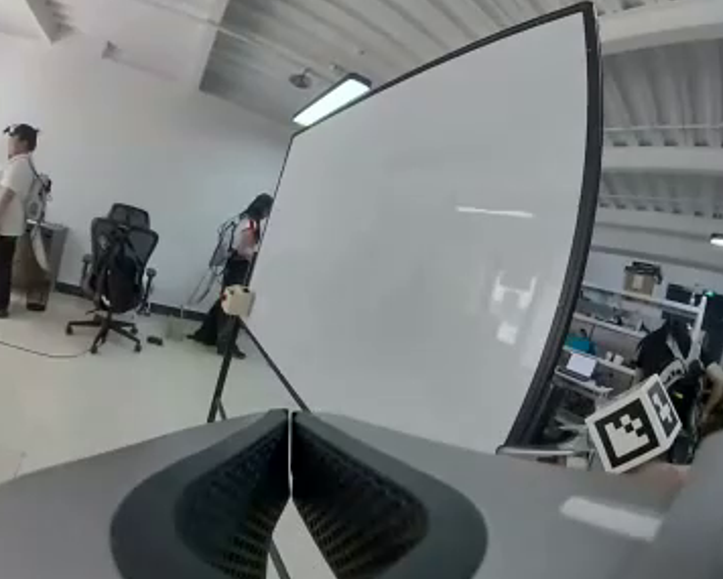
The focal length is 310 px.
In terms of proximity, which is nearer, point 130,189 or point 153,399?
point 153,399

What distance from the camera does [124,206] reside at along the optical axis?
5.585 ft

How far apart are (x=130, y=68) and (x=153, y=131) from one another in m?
0.784

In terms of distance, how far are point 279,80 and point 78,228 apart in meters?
2.644

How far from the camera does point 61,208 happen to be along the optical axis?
2.090 meters

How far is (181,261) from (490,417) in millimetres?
3394

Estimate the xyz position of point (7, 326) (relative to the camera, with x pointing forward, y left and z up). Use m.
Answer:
(1.311, 2.545, -0.346)

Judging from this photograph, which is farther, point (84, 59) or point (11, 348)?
point (84, 59)

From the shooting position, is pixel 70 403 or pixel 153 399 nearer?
pixel 70 403

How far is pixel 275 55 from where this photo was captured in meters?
2.204

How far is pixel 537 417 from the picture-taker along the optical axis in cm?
35.5

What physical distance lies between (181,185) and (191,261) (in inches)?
33.86

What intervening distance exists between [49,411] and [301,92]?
3.447 metres

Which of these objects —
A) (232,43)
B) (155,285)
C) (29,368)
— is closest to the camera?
(29,368)

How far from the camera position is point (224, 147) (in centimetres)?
298.3

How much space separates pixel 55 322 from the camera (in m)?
1.736

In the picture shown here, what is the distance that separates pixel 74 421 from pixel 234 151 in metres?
3.058

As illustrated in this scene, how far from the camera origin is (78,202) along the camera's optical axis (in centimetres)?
218.4

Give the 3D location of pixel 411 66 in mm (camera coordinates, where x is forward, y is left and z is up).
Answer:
(2124, -475, 1747)

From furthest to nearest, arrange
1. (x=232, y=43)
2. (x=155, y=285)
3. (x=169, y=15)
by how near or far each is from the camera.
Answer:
1. (x=155, y=285)
2. (x=232, y=43)
3. (x=169, y=15)

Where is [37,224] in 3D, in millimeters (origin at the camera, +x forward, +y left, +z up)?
(1521, 2506, 483)

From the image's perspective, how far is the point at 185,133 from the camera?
8.841ft

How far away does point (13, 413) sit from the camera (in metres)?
0.837
